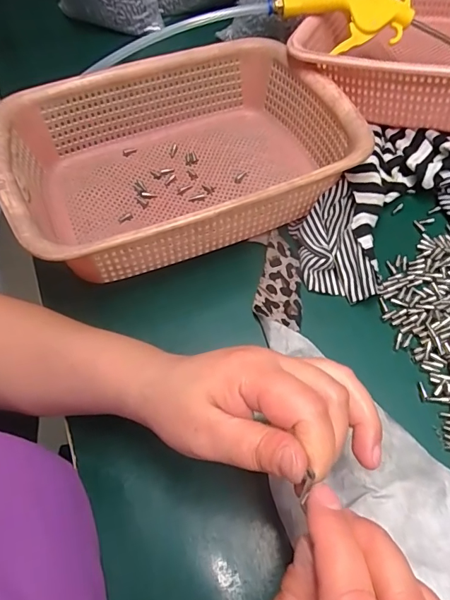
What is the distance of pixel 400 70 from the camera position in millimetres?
360

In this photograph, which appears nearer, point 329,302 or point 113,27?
point 329,302

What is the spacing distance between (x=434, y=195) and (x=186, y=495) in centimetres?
33.8

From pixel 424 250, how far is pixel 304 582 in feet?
0.955

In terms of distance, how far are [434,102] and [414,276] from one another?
0.524 feet

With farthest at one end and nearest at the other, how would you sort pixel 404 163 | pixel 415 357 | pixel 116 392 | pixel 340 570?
pixel 404 163, pixel 415 357, pixel 116 392, pixel 340 570

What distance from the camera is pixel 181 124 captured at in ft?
1.563

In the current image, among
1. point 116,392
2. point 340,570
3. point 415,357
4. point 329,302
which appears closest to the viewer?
point 340,570

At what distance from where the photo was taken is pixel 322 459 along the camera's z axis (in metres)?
0.187

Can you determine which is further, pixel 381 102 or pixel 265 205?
pixel 381 102

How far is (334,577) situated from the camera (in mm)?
150

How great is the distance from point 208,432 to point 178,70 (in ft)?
1.213

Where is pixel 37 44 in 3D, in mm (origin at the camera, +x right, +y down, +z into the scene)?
(-545, -750, 1292)

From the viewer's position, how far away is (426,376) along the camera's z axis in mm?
313

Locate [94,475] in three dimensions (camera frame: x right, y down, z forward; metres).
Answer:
(-0.086, 0.116, 0.293)

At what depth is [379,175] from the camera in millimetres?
373

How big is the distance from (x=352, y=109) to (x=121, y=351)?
10.84 inches

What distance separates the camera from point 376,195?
370 mm

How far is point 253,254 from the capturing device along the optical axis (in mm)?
387

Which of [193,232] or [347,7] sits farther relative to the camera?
[347,7]

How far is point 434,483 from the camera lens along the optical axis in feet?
0.890

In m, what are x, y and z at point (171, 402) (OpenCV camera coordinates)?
(-0.027, 0.051, 0.221)

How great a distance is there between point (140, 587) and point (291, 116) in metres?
0.429
